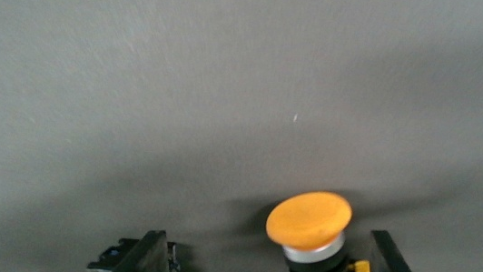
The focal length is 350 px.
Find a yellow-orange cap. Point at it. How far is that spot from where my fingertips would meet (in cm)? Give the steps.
Where the fingertips would meet: at (261, 247), depth ~ 16.4 cm
Yellow-orange cap: at (307, 220), depth ~ 16.4 cm
Ahead = object depth - fingertip depth = 16.4 - 16.4 = 0.0 cm
Right of the fingertips ~ 2.1 cm
Down from the fingertips ~ -1.3 cm
Distance = sqrt(ahead**2 + right**2 + down**2) = sqrt(0.0**2 + 2.1**2 + (-1.3)**2) = 2.5 cm
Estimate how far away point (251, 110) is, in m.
0.176
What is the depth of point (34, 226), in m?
0.207
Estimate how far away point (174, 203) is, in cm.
19.2
